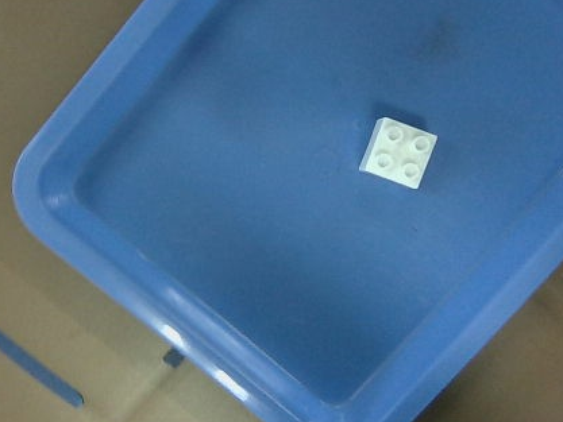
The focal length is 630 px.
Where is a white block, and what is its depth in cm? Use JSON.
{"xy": [398, 151], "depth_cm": 35.0}
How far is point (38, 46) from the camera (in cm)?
36.3
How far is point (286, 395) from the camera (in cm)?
37.0
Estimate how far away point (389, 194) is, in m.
0.374
